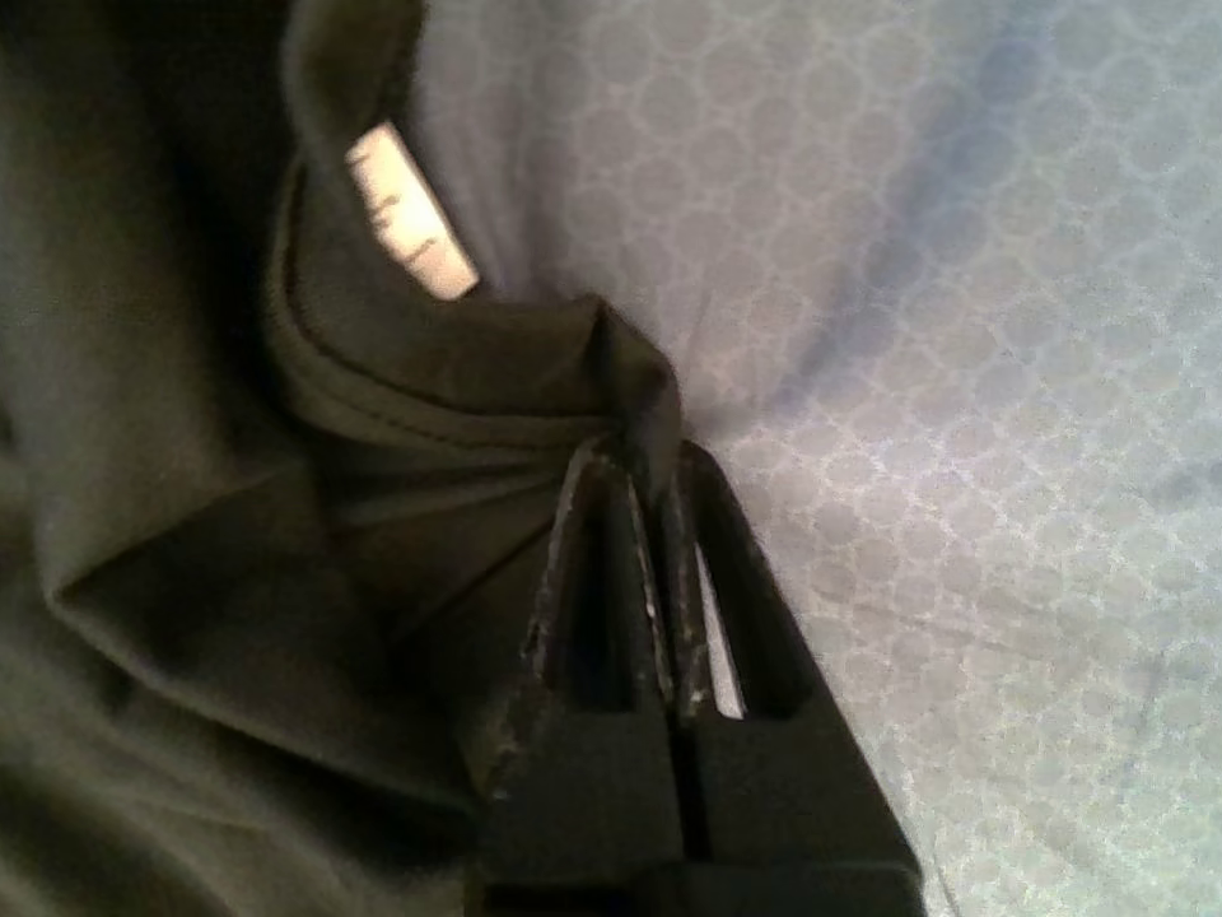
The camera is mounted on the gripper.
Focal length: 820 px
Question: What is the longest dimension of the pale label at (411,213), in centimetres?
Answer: Maybe 2.3 cm.

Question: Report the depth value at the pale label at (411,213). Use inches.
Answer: I'd say 4.1 in.

